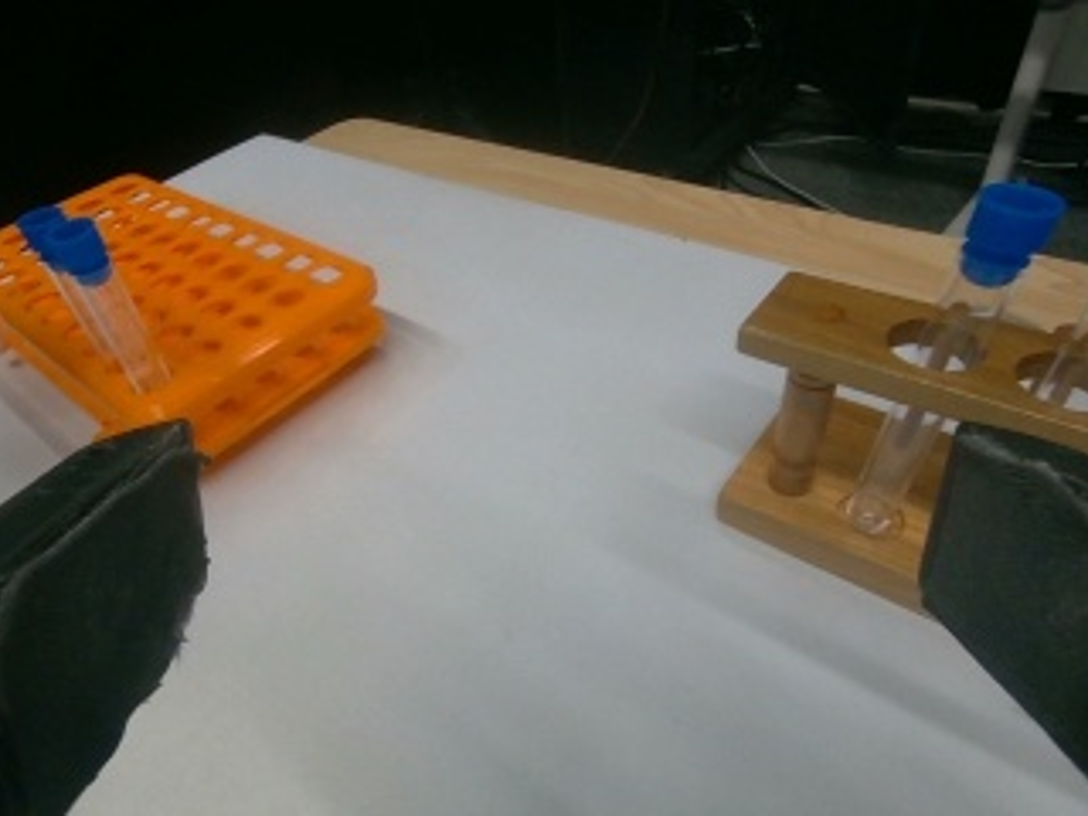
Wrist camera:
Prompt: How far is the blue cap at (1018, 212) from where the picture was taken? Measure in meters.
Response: 0.158 m.

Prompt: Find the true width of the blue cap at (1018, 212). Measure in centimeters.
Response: 1.5 cm.

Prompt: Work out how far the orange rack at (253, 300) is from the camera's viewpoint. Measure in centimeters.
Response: 33.1 cm.

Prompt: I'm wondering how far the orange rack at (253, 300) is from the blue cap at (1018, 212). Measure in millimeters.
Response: 279 mm.

